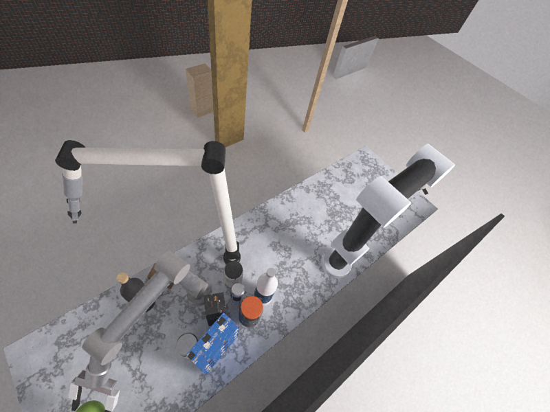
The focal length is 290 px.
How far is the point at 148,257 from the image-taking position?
6.235 feet

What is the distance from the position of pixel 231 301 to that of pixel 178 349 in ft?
0.884

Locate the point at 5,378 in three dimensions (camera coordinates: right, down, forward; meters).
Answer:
(-1.363, 0.873, 1.468)

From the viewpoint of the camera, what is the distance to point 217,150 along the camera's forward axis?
2.367 ft

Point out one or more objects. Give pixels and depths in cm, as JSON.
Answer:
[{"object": "jar", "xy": [233, 273], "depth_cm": 112.3}, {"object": "box", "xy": [214, 307], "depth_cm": 99.4}, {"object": "can", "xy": [185, 344], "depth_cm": 99.5}]

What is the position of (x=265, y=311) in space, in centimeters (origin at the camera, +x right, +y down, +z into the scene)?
(-3.8, 43.4, 119.6)

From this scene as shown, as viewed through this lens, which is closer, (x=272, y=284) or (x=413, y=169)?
(x=413, y=169)

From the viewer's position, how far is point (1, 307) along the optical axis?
1.635m

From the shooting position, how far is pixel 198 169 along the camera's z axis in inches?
92.35

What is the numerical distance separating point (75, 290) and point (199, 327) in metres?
1.082

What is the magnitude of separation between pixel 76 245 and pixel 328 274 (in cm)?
163.2

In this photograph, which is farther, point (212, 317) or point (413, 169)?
point (212, 317)

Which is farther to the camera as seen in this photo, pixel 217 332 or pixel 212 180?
pixel 217 332

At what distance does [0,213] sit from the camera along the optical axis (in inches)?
76.00

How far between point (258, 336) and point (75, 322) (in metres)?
0.688

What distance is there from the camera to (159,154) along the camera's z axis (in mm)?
742

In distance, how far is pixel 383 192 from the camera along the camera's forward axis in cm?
82.2

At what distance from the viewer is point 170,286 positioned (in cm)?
117.0
